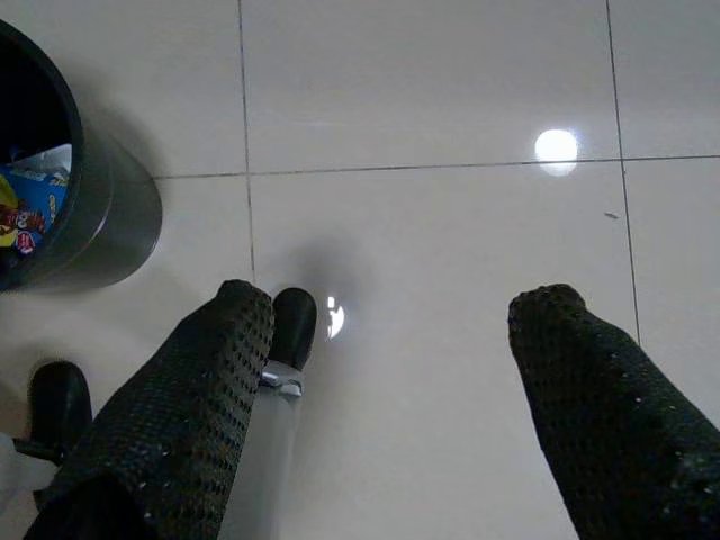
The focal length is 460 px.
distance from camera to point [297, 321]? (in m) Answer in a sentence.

From where the picture was taken, point [297, 321] is about 0.562 m away.

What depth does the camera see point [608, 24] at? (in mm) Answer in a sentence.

Relative to the camera, point [608, 24] sits at a depth of 678 mm.

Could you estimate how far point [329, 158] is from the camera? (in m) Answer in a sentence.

The estimated depth of point [329, 158] from the camera is 0.644 m.

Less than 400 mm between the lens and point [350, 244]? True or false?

False.

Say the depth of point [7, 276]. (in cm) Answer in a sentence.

Point [7, 276] is at a depth of 38.3 cm.

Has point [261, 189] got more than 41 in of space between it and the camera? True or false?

False.

